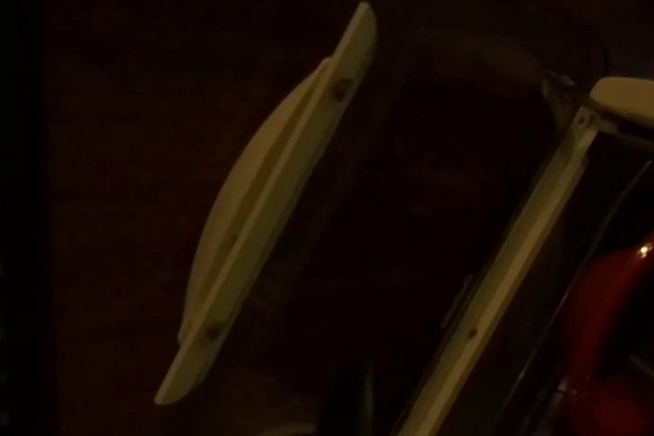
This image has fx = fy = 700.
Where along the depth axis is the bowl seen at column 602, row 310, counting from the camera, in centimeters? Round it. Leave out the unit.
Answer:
36
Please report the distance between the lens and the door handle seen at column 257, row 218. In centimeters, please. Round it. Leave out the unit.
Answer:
30
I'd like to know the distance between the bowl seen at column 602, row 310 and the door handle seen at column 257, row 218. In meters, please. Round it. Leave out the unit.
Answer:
0.18
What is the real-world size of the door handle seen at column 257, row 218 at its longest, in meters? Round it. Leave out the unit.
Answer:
0.20
